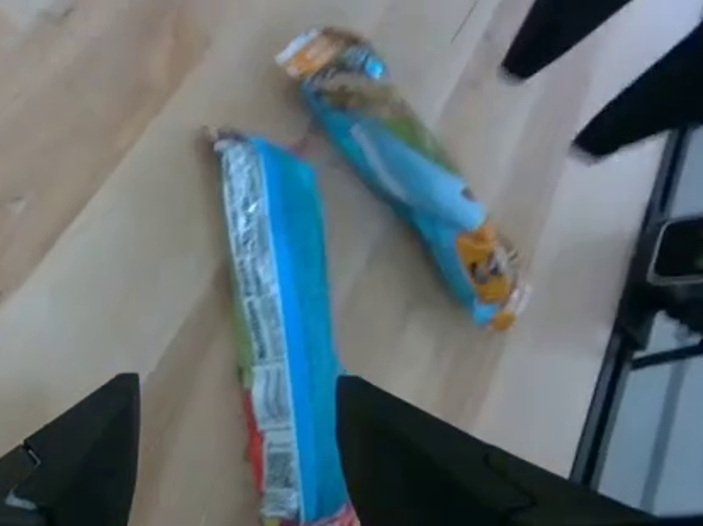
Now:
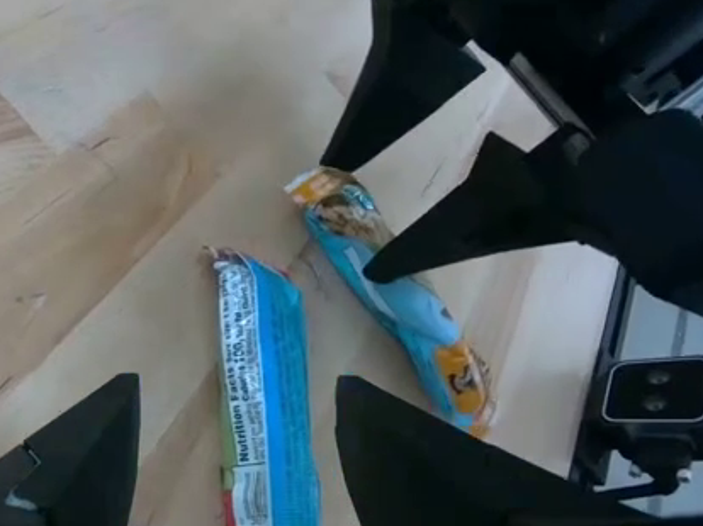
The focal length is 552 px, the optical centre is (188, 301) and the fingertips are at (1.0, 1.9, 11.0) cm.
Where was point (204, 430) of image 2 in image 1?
[218, 328]
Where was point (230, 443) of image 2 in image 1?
[246, 342]
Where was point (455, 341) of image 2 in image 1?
[479, 226]
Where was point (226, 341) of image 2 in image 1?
[234, 232]
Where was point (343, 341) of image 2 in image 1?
[361, 226]
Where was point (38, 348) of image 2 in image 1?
[27, 257]
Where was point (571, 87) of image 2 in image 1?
out of view
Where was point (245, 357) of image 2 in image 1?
[256, 247]
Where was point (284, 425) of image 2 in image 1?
[303, 317]
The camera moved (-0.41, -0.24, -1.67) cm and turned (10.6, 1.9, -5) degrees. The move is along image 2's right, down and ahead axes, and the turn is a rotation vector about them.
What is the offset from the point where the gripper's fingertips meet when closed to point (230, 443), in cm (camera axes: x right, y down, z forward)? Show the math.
In image 1: (246, 342)
Lens distortion: small
Corrected for the turn = (246, 342) rotated by (-10.6, -1.9, 5) degrees = (221, 451)
Parallax in x = 221 − 230 = -9 px, too small to triangulate
Estimated depth ≈ 17.6 cm
Right of the camera = (x − centre x) × depth / focal length = (230 − 188) × 17.6 / 552 = 1.3 cm
Down from the camera = (y − centre y) × depth / focal length = (443 − 301) × 17.6 / 552 = 4.5 cm
Offset = (right, down, depth) − fingertips = (1.3, 4.5, 17.6) − (1.0, 1.9, 11.0) = (0.3, 2.6, 6.6) cm
Would closing now pinch that exact spot? no
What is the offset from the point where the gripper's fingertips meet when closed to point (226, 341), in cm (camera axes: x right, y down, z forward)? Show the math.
In image 1: (234, 232)
Lens distortion: small
Corrected for the turn = (234, 232) rotated by (-10.6, -1.9, 5) degrees = (217, 338)
Parallax in x = 217 − 226 = -9 px, too small to triangulate
Estimated depth ≈ 18.2 cm
Right of the camera = (x − centre x) × depth / focal length = (226 − 188) × 18.2 / 552 = 1.3 cm
Down from the camera = (y − centre y) × depth / focal length = (341 − 301) × 18.2 / 552 = 1.3 cm
Offset = (right, down, depth) − fingertips = (1.3, 1.3, 18.2) − (1.0, 1.9, 11.0) = (0.3, -0.6, 7.2) cm
Would closing now pinch that exact spot? no
